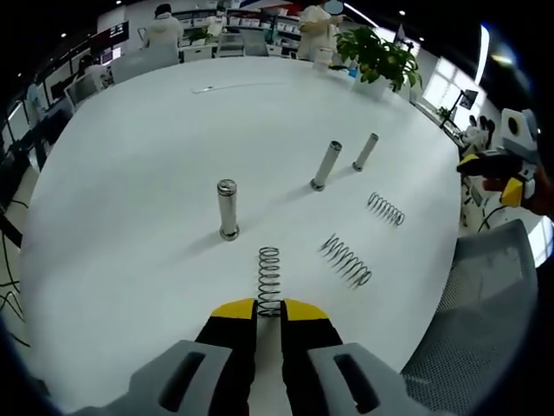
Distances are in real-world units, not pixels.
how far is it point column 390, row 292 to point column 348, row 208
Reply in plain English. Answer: The distance separating point column 390, row 292 and point column 348, row 208 is roughly 0.102 metres.
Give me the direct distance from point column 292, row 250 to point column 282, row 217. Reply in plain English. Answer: Straight-line distance, point column 292, row 250 to point column 282, row 217: 0.033 metres.
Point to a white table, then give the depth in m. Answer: column 130, row 172, 0.172 metres
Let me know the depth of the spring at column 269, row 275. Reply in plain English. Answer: The spring at column 269, row 275 appears at a camera distance of 0.138 metres.
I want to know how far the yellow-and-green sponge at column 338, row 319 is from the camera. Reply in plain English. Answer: This image doesn't seem to have a yellow-and-green sponge in it.
